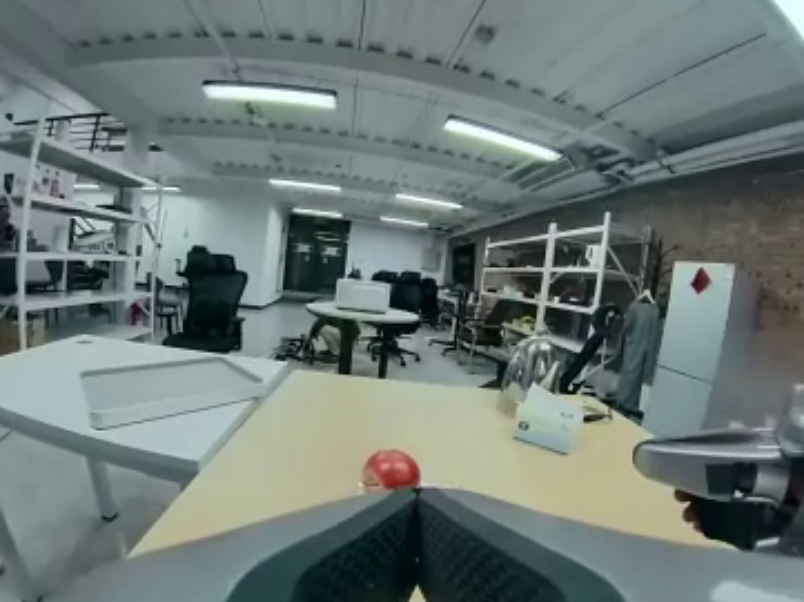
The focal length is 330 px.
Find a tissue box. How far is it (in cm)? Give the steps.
Location: (546, 420)
Edges: (517, 409), (578, 430)
Size in the image = √((578 − 517)² + (430 − 409)²) = 65 px
True size ≈ 13.6 cm
Depth = focal length × true size ÷ size in the image = 330 × 13.6 ÷ 65 = 69.0 cm
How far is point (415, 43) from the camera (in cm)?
210.2
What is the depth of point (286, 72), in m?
2.538
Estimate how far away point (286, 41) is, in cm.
208.5
